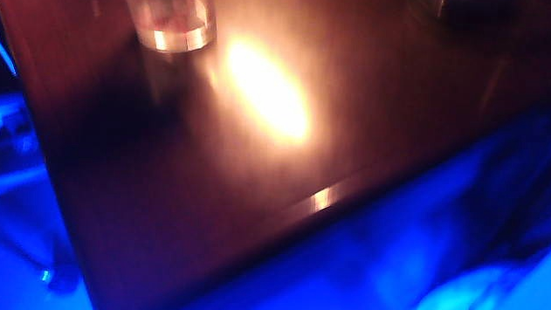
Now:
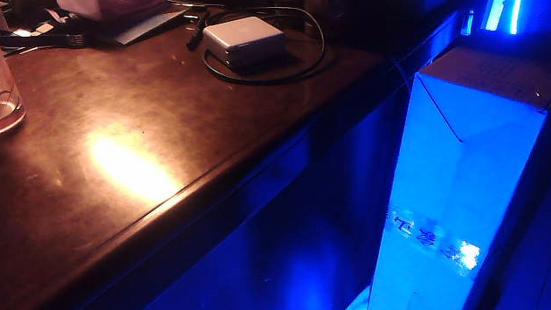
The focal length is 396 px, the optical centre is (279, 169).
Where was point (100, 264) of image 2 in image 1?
[293, 238]
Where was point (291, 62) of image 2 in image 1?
[514, 29]
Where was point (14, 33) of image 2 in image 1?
out of view
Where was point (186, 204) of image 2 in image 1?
[384, 192]
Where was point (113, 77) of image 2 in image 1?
[303, 5]
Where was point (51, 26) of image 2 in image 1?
out of view
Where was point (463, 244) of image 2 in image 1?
out of view
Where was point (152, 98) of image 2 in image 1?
[345, 42]
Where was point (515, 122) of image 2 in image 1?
out of view
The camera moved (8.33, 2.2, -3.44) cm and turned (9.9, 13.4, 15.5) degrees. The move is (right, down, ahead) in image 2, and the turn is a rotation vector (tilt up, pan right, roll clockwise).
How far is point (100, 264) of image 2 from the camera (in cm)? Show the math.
In image 1: (293, 238)
Lens distortion: small
With the camera's turn undone = (293, 238) rotated by (-9.9, -13.4, -15.5) degrees = (228, 319)
Parallax in x = 228 − 100 = 128 px
Pixels from centre = 228 − 279 = -51 px
Depth = (focal length × move right − pixels from centre × move ahead) ÷ parallax = (396 × 8.33 − (-51) × (-3.44)) ÷ 128 = (3298.68 − 175.44) ÷ 128 = 3123.24 ÷ 128 = 24.4 cm
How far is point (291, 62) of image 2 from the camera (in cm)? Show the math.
In image 1: (514, 29)
Lens distortion: small
With the camera's turn undone = (514, 29) rotated by (-9.9, -13.4, -15.5) degrees = (365, 73)
Parallax in x = 365 − 291 = 74 px
Pixels from centre = 365 − 279 = 86 px
Depth = (focal length × move right − pixels from centre × move ahead) ÷ parallax = (396 × 8.33 − 86 × (-3.44)) ÷ 74 = (3298.68 − (-295.84)) ÷ 74 = 3594.52 ÷ 74 = 48.6 cm
